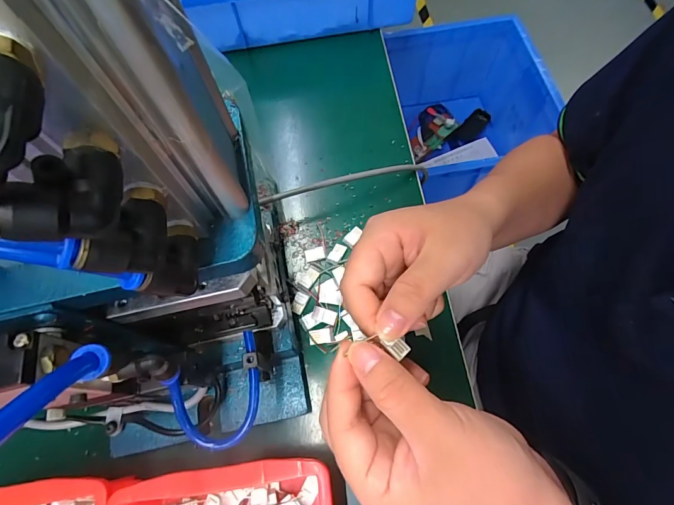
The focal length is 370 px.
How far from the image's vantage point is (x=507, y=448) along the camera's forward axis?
6.87 inches

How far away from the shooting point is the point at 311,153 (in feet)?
1.257

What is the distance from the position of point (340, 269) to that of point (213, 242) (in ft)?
0.605

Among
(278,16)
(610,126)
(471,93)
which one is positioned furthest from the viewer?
(471,93)

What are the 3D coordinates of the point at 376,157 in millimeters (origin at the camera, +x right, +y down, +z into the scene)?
(41, -97, 376)

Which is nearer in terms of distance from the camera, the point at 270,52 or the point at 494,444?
the point at 494,444

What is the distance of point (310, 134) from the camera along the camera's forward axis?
1.283 feet

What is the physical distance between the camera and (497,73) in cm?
90.5

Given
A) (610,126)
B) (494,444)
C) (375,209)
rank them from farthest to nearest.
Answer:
1. (375,209)
2. (610,126)
3. (494,444)

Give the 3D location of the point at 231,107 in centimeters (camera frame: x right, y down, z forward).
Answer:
(-5.2, -7.2, 18.2)

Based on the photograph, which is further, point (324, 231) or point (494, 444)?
point (324, 231)

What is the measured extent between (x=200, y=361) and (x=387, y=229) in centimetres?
16.7

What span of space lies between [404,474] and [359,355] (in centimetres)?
5.8

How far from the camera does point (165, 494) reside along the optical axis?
0.716 feet

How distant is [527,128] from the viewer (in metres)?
0.849

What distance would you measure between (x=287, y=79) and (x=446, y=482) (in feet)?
1.415

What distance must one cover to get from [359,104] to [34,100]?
367mm

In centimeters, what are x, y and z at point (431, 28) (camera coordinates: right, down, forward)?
(21.3, -50.4, 82.4)

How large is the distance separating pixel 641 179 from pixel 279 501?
329mm

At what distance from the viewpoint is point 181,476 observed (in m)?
0.222

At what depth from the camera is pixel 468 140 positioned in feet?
3.143

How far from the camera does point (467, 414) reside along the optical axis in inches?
7.10

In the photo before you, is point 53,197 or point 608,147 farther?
point 608,147
